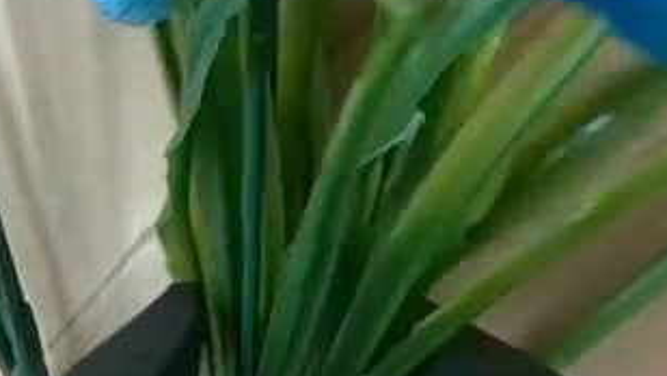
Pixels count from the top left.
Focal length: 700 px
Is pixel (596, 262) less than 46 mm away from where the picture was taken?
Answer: No.
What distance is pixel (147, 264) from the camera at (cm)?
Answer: 11.4 cm.
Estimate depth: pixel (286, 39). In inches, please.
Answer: 3.5 in.
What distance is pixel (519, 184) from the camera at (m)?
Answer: 0.095 m.
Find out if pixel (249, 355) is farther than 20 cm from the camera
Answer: No.
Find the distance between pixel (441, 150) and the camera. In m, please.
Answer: 0.090 m.
